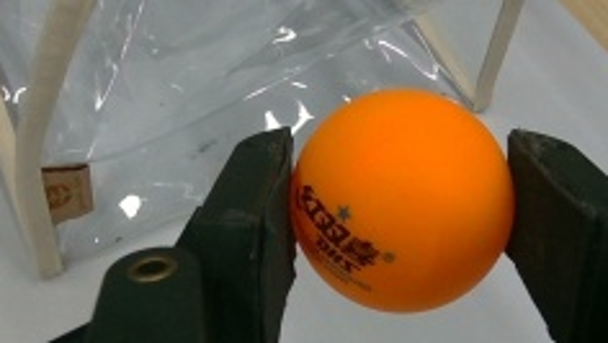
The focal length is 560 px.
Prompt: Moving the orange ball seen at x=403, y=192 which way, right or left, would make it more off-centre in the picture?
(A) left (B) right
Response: (B) right

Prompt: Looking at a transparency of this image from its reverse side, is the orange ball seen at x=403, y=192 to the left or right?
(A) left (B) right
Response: (A) left

